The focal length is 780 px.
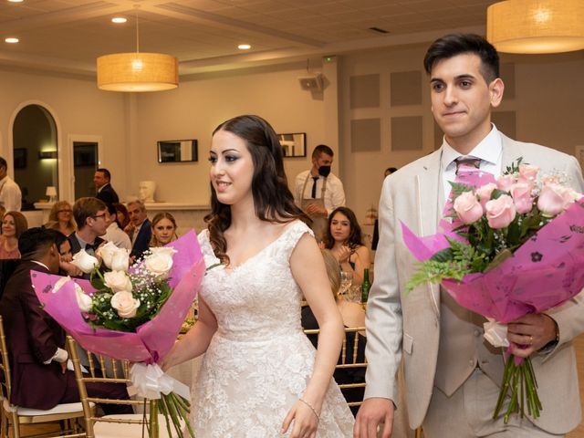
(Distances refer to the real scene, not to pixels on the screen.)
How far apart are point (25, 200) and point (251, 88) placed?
181 inches

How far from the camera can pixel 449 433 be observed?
2.18m

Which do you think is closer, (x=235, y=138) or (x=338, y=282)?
(x=235, y=138)

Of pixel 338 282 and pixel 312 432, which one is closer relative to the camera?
pixel 312 432

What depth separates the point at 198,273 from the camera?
2215mm

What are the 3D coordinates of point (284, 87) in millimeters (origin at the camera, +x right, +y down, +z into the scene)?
(-141, -2404, 14266)

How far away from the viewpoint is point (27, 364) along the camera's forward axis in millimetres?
4238

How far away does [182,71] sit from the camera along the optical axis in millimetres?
15039

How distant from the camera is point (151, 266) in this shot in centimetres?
223

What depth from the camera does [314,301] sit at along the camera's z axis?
8.30 ft

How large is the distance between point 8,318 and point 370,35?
902cm

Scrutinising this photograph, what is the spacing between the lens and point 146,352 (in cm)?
226

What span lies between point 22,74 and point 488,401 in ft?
43.9

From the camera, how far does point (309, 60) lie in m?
14.0

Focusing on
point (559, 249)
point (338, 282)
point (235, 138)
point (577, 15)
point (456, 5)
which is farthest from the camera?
point (456, 5)

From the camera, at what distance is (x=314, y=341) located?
3.78 metres

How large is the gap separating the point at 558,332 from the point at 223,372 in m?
1.14

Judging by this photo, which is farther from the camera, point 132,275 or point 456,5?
point 456,5

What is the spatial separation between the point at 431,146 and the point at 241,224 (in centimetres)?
1085

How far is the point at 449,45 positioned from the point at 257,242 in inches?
37.2

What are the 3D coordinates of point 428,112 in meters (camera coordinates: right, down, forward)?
(2.27, -1.77, 13.05)

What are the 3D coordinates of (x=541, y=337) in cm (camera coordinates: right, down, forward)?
(61, 29, 191)

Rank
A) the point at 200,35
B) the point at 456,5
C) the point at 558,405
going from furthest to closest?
the point at 200,35 > the point at 456,5 > the point at 558,405
